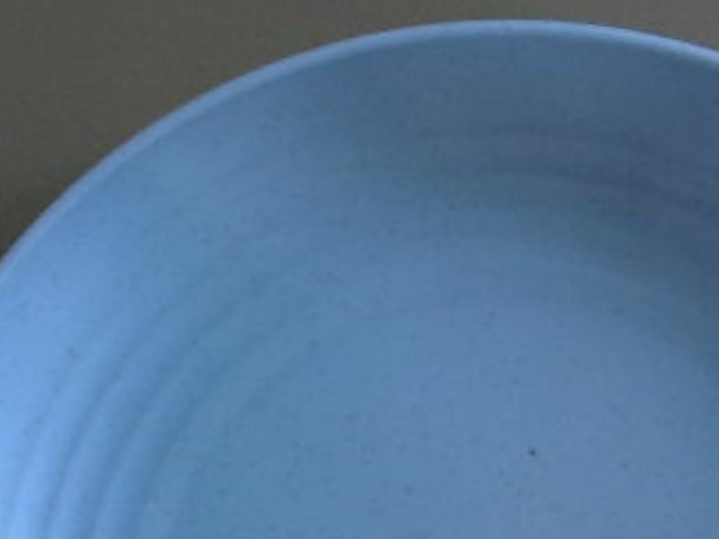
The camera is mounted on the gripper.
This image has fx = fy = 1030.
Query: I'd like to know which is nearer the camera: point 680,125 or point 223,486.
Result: Point 680,125
